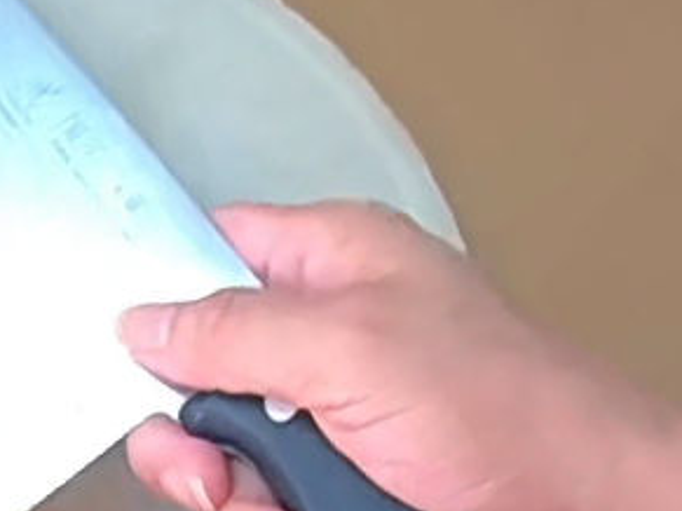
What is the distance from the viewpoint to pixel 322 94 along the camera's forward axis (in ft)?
1.202

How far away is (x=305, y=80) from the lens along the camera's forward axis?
1.210 feet

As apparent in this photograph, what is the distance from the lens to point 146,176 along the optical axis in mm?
298

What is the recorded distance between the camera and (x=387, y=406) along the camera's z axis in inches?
9.45

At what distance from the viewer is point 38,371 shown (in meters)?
0.280

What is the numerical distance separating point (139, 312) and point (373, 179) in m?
0.100

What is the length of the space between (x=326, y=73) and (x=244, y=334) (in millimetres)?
134

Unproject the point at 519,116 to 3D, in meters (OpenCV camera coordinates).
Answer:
(0.104, -0.081, 0.796)

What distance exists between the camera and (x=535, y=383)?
0.801ft

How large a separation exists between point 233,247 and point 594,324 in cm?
73.0

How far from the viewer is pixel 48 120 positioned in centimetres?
30.8

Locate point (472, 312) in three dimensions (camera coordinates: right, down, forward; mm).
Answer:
(24, 11, 248)

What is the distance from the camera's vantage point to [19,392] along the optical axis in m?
0.278

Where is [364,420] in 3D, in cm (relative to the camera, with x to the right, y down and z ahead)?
(0.4, 3.1, 24.2)

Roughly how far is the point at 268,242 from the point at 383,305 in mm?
42

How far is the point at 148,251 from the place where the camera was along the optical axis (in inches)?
11.37

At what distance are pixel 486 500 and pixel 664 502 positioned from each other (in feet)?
0.105

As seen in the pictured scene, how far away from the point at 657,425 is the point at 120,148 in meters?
0.134
